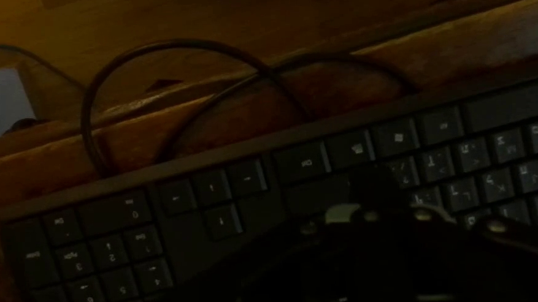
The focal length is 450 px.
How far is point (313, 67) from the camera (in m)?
0.25
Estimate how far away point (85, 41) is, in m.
1.15
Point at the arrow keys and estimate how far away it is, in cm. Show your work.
Position in the image: (212, 188)
Edges: (207, 172), (216, 202)
Size in pixels = sqrt((216 - 207)^2 + (202 - 172)^2) = 31 px
Physical size ≈ 1.7 cm
Distance = focal length * physical size / size in pixels = 450 * 1.7 / 31 = 24.7 cm
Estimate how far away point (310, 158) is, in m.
0.24
